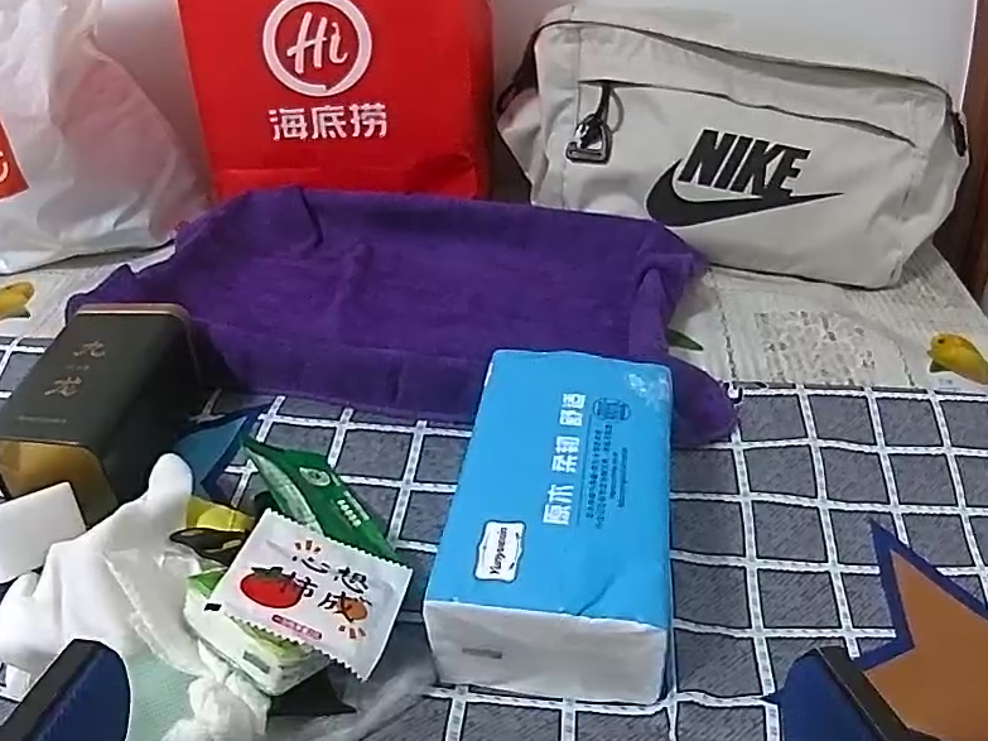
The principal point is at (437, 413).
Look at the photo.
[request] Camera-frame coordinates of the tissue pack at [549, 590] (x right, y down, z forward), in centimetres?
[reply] (3.2, 5.7, 26.7)
